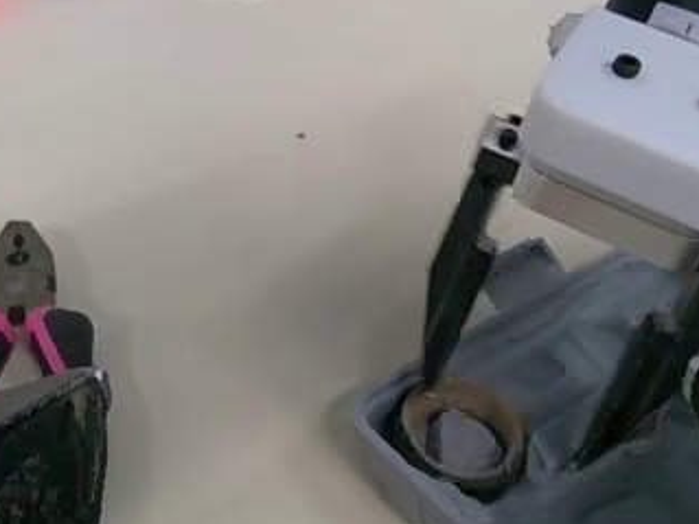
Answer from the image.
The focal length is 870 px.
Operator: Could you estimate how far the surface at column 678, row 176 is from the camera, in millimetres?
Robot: 162 mm
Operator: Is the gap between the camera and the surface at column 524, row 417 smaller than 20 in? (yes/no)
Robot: Yes
